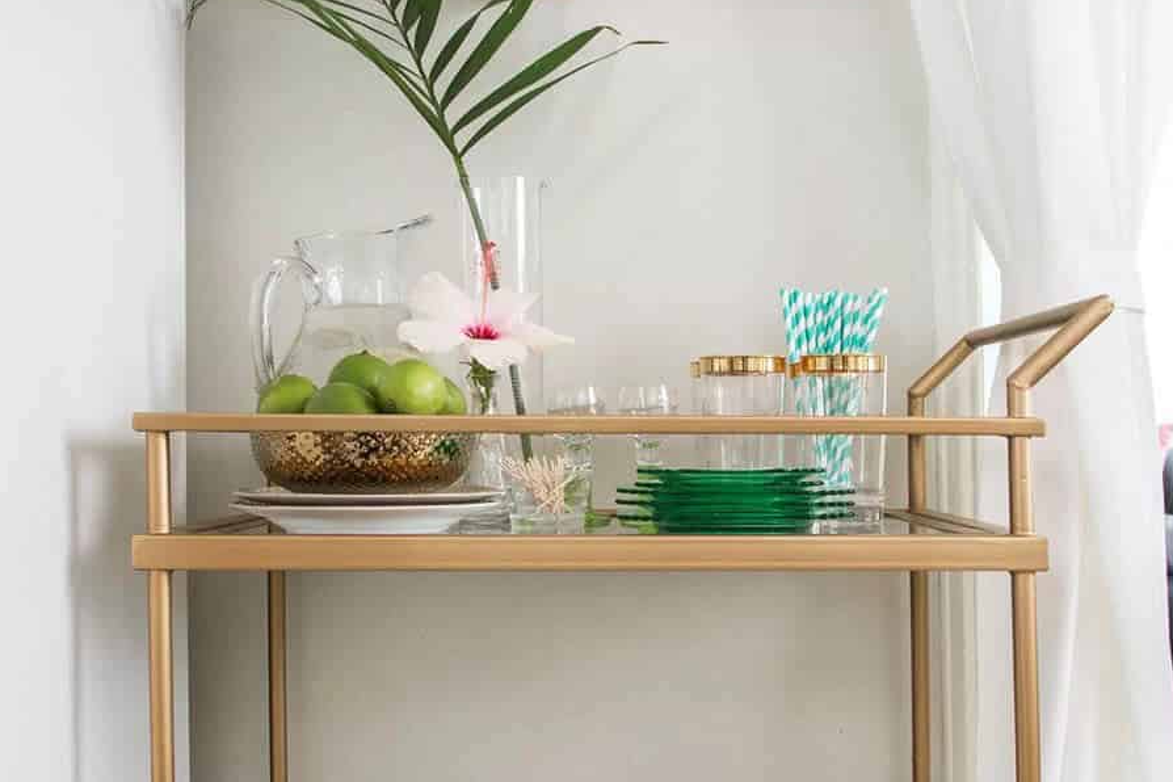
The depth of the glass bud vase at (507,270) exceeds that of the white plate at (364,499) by 0.3 m.
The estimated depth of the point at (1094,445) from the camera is 1.4 m.
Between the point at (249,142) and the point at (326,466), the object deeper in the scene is the point at (249,142).
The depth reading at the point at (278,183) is 1.6 m.
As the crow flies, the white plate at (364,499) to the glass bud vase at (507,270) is 0.3 m.
